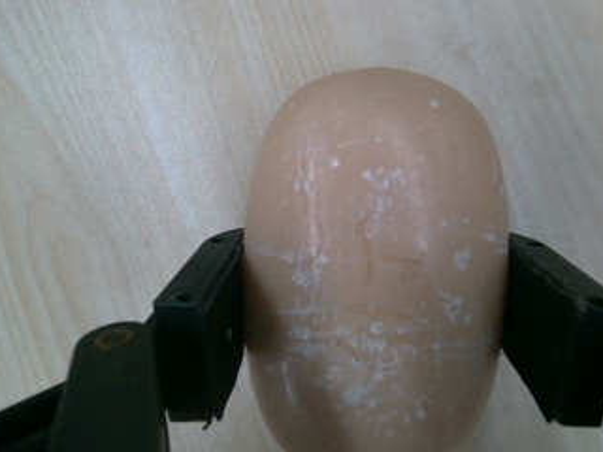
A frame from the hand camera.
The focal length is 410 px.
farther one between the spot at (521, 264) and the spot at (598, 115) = spot at (598, 115)
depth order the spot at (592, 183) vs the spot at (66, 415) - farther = spot at (592, 183)
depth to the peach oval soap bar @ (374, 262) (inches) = 2.8
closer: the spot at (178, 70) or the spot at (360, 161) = spot at (360, 161)
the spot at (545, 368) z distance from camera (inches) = 2.8
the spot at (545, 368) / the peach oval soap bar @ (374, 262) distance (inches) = 1.5
